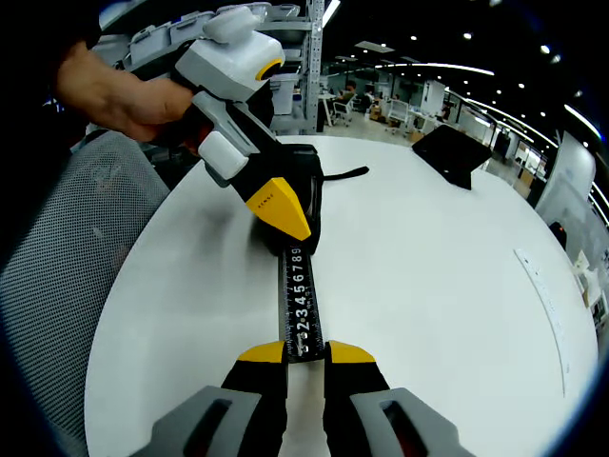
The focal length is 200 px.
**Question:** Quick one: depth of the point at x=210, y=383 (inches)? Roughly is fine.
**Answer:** about 4 inches

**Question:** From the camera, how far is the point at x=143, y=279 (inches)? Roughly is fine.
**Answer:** about 6 inches

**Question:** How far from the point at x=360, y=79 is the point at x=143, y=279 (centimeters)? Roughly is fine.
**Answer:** about 609 centimeters

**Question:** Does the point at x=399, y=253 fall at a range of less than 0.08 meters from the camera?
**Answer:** no

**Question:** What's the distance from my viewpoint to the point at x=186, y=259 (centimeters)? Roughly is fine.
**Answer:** about 18 centimeters

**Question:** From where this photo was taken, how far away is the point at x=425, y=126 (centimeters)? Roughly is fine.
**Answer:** about 321 centimeters

